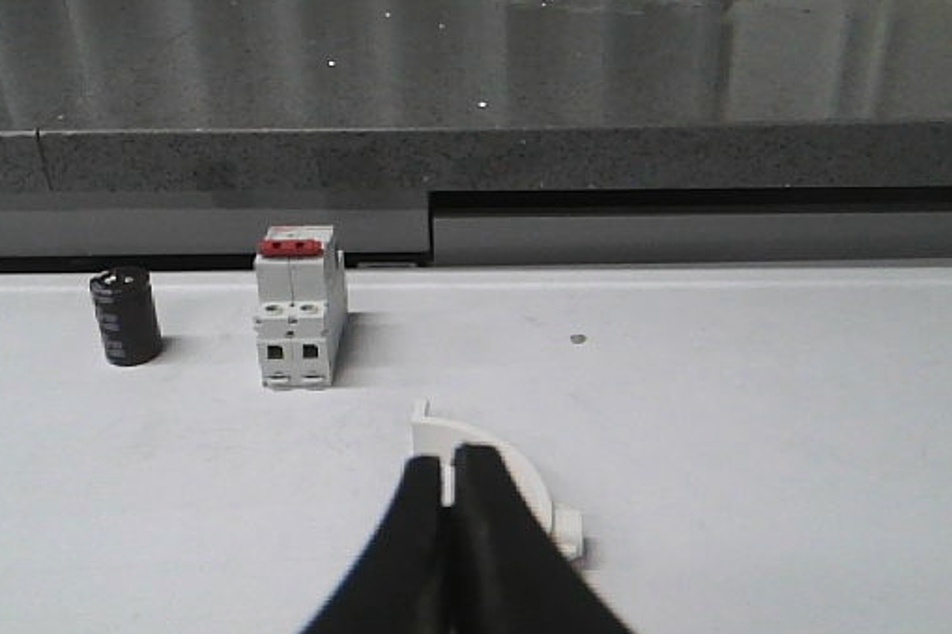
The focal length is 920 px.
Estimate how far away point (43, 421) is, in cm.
45.3
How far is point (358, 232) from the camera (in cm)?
59.0
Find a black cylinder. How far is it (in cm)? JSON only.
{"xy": [124, 305], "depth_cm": 48.1}
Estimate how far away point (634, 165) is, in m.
0.540
